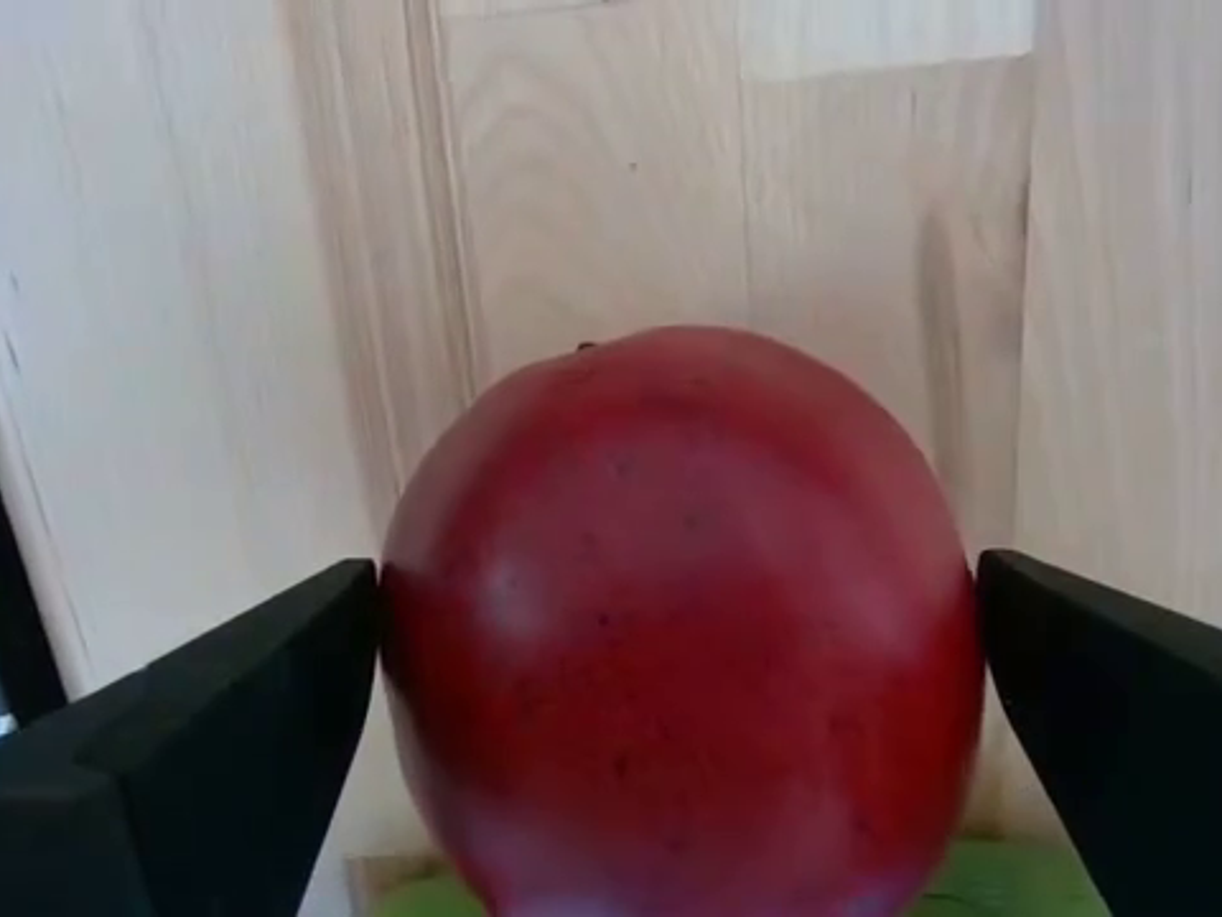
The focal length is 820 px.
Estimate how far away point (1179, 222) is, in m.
0.130
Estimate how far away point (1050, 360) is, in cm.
13.7
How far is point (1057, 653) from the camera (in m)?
0.087
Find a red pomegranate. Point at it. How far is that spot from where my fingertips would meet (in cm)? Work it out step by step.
Where the fingertips would meet: pixel (673, 600), depth ≈ 10.9 cm
Red pomegranate: pixel (681, 625), depth ≈ 7.9 cm
Ahead = object depth - fingertip depth = 7.9 - 10.9 = -3.0 cm
Right of the fingertips ≈ -0.2 cm
Down from the fingertips ≈ -0.3 cm
Straight-line distance = √(ahead² + right² + down²) = √((-3.0)² + (-0.2)² + (-0.3)²) = 3.0 cm
